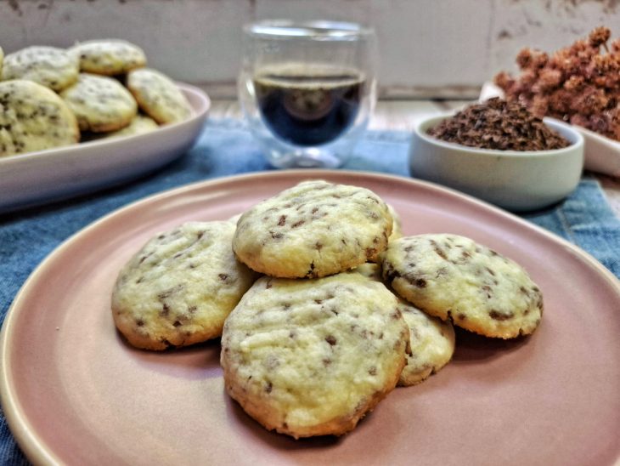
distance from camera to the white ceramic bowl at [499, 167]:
0.395 m
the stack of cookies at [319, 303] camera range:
0.283 m
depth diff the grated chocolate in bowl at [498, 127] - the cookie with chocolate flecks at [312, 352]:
0.135 m
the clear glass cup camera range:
0.446 m
